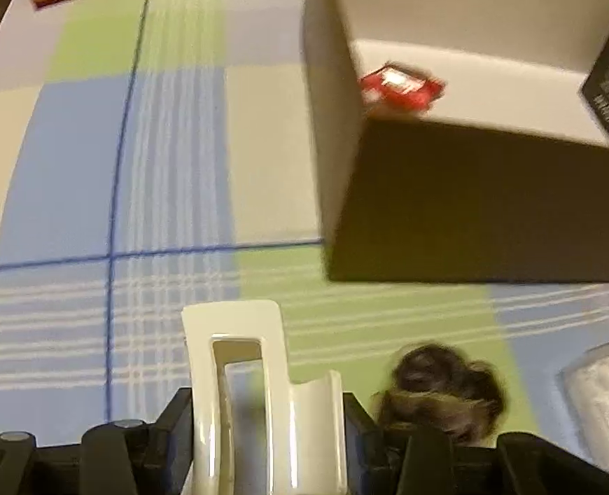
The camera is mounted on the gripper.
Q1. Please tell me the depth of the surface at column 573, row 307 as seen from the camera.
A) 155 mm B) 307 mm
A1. B) 307 mm

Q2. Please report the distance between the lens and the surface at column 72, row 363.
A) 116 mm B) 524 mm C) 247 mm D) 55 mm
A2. C) 247 mm

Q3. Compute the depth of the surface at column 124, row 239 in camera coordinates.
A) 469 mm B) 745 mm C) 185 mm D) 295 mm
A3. D) 295 mm

